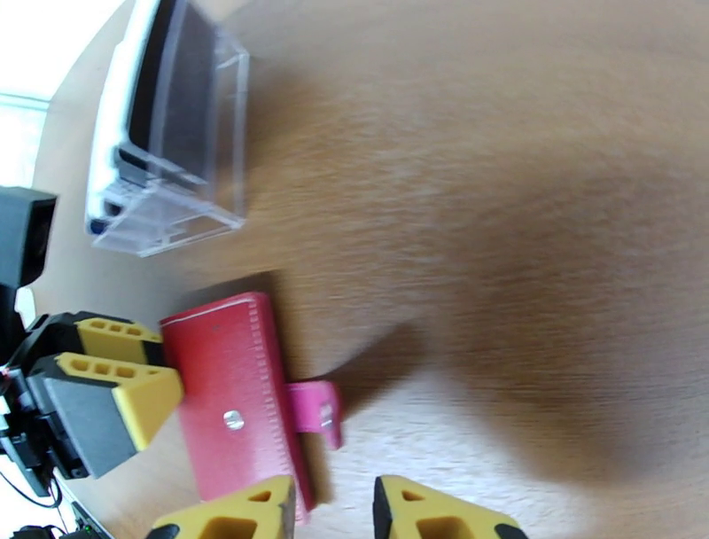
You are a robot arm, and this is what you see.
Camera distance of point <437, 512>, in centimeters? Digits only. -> 7
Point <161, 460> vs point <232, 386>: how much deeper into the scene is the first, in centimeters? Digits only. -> 6
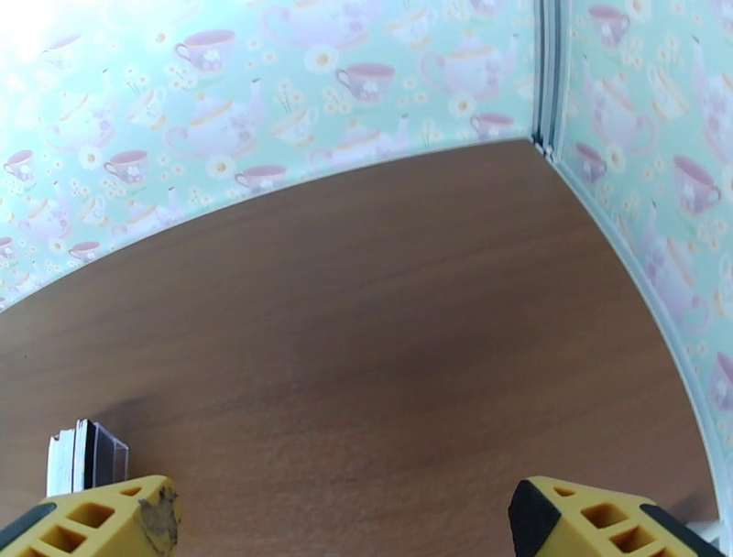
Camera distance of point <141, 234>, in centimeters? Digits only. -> 51
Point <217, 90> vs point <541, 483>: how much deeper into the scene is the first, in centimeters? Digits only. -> 29
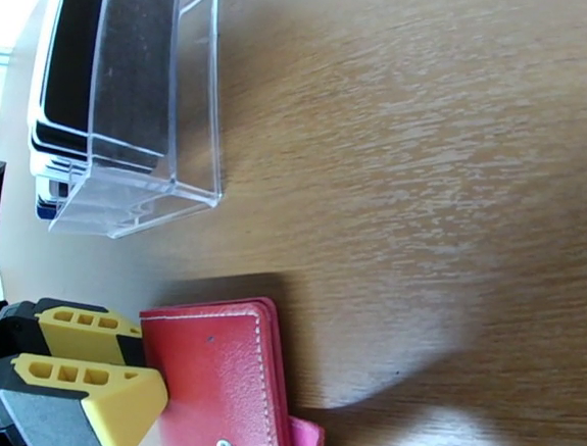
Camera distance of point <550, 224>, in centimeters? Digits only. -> 9
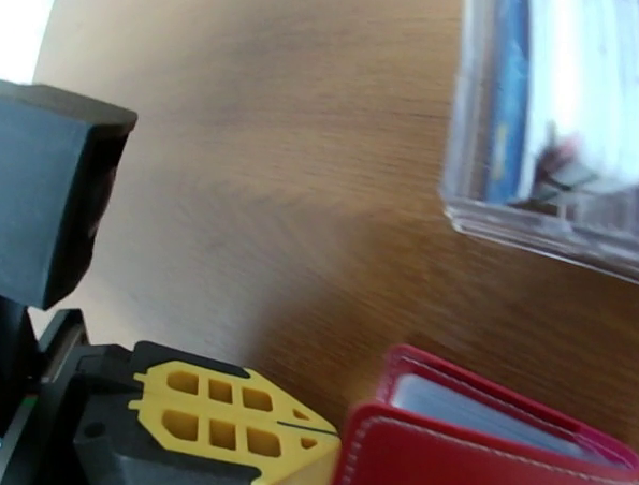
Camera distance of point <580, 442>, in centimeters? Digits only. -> 9
